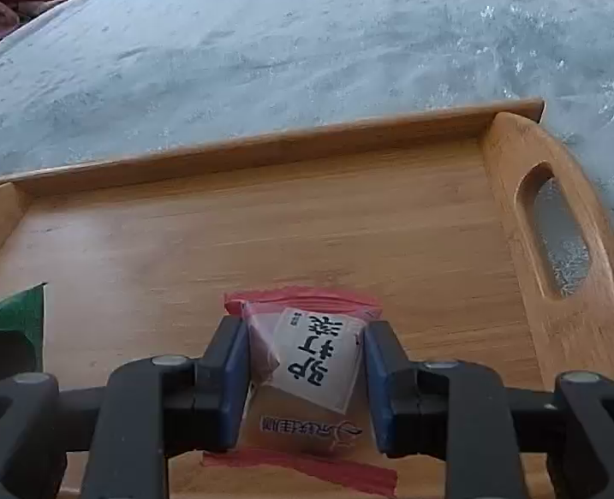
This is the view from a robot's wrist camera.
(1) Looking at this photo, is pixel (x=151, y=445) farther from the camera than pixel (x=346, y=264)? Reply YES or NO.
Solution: NO.
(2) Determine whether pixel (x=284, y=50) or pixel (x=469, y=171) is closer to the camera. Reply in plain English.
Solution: Pixel (x=469, y=171), by the look of it.
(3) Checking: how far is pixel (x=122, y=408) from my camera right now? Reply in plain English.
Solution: It's about 80 millimeters away.
